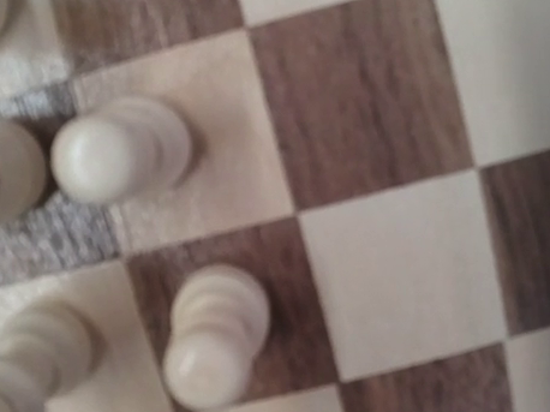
Give the 3D distance separating the point at (88, 296) and the point at (419, 390).
(A) 6.0 cm
(B) 3.0 cm
A

Now find how far the point at (84, 306) is from the point at (496, 376).
(A) 7.3 cm
(B) 14.0 cm
A

From where this photo was taken, how far away is the point at (496, 376)?
(A) 6.8 cm
(B) 10.3 cm
B

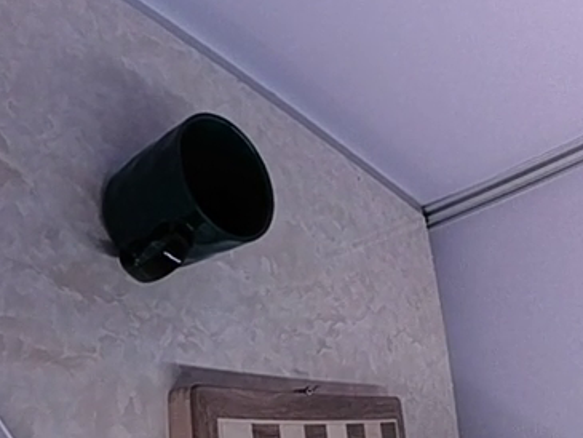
Give the 3D distance separating the point at (35, 405) and the point at (433, 374).
(A) 54.7 cm
(B) 115.3 cm
A

Now find how far the point at (325, 151) is from the point at (579, 394).
(A) 28.5 cm
(B) 49.2 cm
(C) 16.6 cm
(D) 84.8 cm
B

From where this photo was taken, how far away is the point at (571, 395)?
(A) 45.6 cm
(B) 171.1 cm
(C) 70.8 cm
(D) 110.1 cm
C

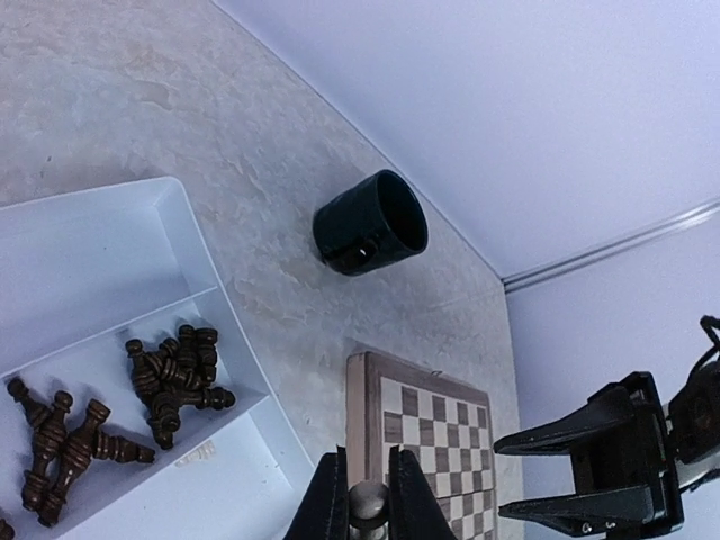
Give the 3D distance separating the point at (638, 28) and the point at (105, 99).
(A) 111.2 cm
(B) 63.2 cm
(C) 344.1 cm
(D) 195.7 cm
B

Now find how far the point at (632, 440) is from the point at (183, 514).
(A) 40.5 cm
(B) 26.8 cm
B

From where this photo was taken, how far away is the point at (314, 228)?
(A) 97.5 cm
(B) 39.9 cm
(C) 62.4 cm
B

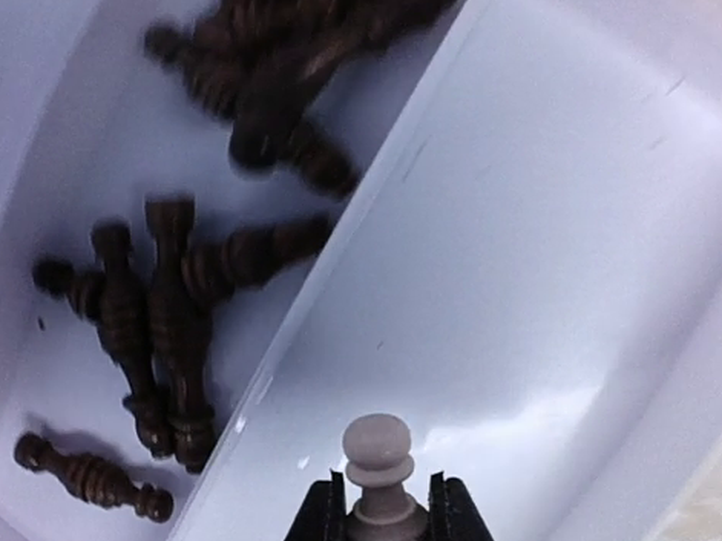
Give the 3D distance separating the point at (296, 198) and the point at (613, 327).
(A) 17.6 cm
(B) 5.0 cm
(C) 2.6 cm
(D) 9.3 cm
D

Now find how far the point at (429, 81) is from the point at (196, 6).
(A) 7.0 cm
(B) 14.4 cm
(C) 1.7 cm
(D) 3.4 cm
A

From where this photo was taken, how far away is the point at (196, 6)?
(A) 28.5 cm
(B) 13.7 cm
(C) 59.4 cm
(D) 6.6 cm
B

